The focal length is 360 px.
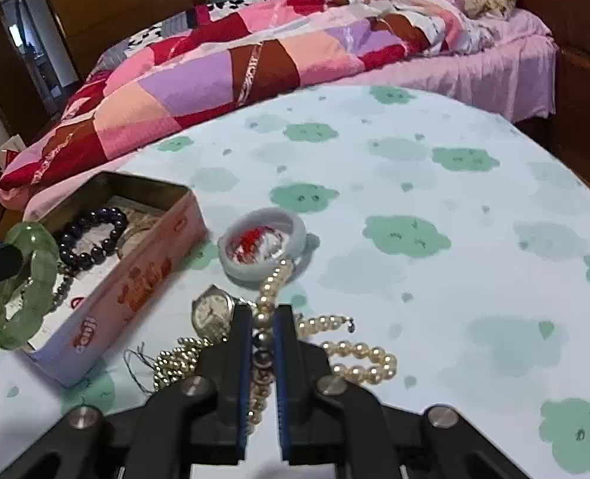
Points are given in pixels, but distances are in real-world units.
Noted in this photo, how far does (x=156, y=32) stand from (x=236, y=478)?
2108 millimetres

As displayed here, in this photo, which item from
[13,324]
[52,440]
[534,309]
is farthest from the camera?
[534,309]

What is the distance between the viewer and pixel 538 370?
16.8 cm

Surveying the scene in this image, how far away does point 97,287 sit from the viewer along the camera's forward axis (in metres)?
0.23

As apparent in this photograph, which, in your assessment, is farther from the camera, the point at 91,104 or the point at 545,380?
the point at 91,104

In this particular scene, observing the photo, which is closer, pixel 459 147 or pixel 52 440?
pixel 52 440

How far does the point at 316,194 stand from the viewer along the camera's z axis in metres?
0.34

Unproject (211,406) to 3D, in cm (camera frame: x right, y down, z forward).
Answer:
(-1.8, 3.8, 7.5)

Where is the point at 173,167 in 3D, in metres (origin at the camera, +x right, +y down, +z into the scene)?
(-0.150, -0.090, 0.426)

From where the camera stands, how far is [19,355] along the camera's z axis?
0.23 m

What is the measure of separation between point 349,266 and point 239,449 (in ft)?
0.69

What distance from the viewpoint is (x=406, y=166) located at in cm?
33.9

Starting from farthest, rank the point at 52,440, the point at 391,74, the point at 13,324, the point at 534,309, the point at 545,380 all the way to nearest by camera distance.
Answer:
the point at 391,74 > the point at 534,309 > the point at 545,380 > the point at 13,324 > the point at 52,440

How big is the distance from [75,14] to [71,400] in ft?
11.15

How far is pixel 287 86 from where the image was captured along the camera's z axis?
0.91 metres

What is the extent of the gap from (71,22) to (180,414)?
351.4cm

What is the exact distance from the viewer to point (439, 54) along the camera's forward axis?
0.99 m

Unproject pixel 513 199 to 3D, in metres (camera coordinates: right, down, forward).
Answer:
(0.193, -0.033, 0.275)

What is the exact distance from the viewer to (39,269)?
0.462ft

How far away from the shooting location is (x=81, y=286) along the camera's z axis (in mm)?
291

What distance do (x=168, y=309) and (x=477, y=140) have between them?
34.4 cm

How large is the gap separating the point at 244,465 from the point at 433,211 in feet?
0.78

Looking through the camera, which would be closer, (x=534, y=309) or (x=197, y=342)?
(x=534, y=309)
